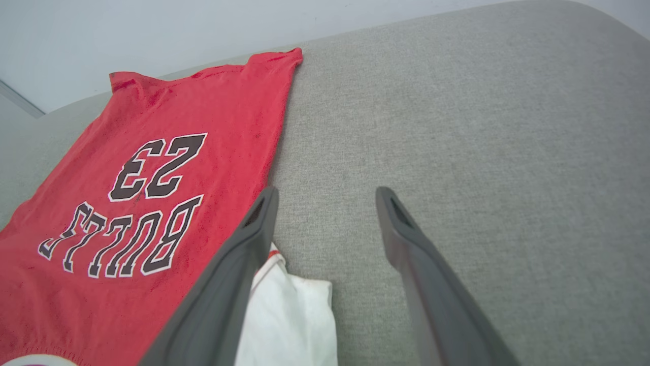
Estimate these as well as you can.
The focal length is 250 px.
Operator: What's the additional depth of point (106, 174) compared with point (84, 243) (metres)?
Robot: 0.051
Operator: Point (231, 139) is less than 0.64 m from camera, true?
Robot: yes
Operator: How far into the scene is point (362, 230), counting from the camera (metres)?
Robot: 0.177
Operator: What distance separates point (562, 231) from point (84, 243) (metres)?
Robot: 0.392
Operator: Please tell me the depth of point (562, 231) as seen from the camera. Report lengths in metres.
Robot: 0.150
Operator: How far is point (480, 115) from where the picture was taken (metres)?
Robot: 0.213
